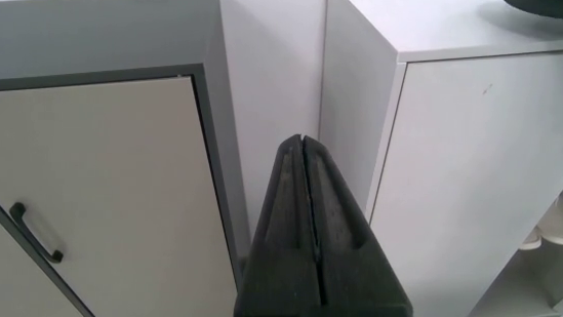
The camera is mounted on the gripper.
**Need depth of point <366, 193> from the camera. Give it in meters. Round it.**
I'd estimate 0.43 meters.

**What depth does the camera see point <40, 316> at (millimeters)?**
Maybe 552 millimeters.

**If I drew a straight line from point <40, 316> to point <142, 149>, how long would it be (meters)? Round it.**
0.43 meters or so.

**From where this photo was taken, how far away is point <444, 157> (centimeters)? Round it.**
Depth: 39 centimeters.

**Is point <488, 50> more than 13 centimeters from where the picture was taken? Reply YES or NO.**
YES

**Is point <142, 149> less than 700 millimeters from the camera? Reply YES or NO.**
YES

